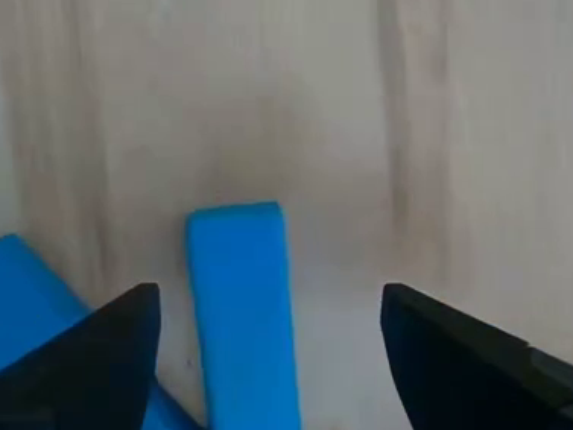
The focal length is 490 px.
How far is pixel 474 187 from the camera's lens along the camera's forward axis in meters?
0.138

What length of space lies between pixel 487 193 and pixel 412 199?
0.065ft

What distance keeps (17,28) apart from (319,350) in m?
0.122

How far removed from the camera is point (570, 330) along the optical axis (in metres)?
0.148

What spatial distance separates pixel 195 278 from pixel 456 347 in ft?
0.211

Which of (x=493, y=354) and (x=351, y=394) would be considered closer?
(x=493, y=354)

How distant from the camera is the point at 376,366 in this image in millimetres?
147

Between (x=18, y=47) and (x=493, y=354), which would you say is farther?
(x=18, y=47)

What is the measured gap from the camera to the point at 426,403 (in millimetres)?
92

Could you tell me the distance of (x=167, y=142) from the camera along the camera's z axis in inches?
5.18

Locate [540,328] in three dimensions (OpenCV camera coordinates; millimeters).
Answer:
(71, 32, 147)

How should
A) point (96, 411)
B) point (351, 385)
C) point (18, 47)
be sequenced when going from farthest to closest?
1. point (351, 385)
2. point (18, 47)
3. point (96, 411)

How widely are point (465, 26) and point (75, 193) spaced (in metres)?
0.112

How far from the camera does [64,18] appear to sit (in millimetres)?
124

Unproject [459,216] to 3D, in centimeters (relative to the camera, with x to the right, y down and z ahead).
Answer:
(4.6, 0.0, 14.0)

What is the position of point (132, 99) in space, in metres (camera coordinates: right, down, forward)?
(-0.041, -0.031, 0.129)

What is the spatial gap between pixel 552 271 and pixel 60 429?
13.5 cm

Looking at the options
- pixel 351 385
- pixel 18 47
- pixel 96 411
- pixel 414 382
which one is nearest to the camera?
pixel 96 411

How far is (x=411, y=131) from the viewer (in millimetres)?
135

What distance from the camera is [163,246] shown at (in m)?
0.137

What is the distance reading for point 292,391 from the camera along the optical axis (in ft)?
0.428

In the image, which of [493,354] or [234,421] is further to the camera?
[234,421]

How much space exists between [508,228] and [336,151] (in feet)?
0.169
